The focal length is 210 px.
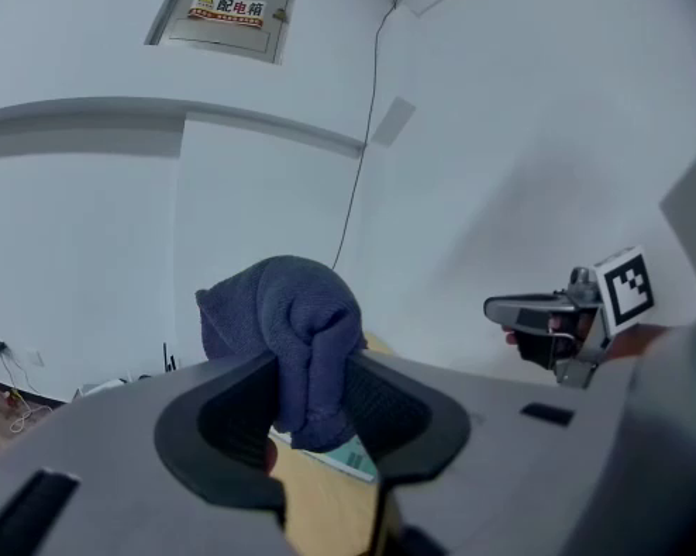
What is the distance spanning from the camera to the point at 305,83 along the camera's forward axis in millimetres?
542

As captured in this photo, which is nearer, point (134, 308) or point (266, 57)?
point (266, 57)

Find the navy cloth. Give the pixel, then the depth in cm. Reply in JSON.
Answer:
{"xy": [288, 310], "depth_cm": 9.1}

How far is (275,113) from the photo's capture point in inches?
20.98

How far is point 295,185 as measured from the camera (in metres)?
0.700

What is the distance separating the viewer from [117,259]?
51.6 cm

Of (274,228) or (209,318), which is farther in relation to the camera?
(274,228)

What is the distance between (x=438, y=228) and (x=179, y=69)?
3.197 ft

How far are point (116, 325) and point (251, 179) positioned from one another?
847 mm

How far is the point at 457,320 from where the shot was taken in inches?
24.42

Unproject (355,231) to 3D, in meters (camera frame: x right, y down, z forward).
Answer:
(0.035, -0.194, 0.881)

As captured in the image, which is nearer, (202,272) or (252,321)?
(252,321)

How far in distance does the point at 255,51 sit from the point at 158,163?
0.547 meters

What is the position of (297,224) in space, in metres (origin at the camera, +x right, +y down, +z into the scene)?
(-0.185, -0.200, 0.759)

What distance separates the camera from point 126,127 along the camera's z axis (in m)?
0.377

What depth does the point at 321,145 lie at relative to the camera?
0.700 metres

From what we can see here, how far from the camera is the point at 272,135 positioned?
23.48 inches

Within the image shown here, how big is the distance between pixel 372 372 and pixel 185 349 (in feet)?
3.008
